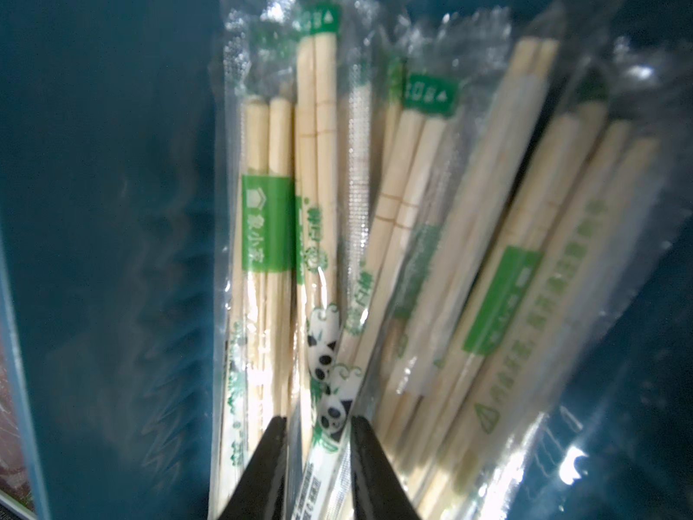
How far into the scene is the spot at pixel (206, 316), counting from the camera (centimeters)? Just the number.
11.4
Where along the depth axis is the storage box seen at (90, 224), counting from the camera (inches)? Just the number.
2.5
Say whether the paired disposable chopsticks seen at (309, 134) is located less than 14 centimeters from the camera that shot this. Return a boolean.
true
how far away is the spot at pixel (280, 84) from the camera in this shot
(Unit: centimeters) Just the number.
7.5
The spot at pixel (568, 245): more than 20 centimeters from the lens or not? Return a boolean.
false
